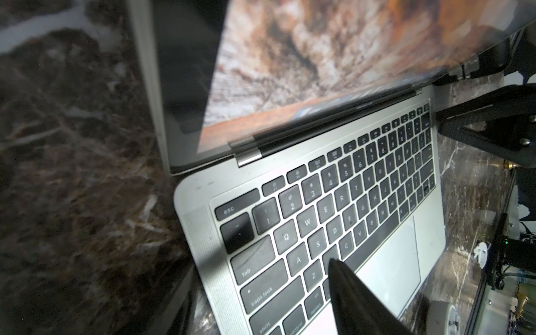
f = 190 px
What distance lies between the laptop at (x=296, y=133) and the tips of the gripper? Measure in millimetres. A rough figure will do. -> Around 79 millimetres, I'd say.
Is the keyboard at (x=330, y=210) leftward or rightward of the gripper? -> The answer is right.
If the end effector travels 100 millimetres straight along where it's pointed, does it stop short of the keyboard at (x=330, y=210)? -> No
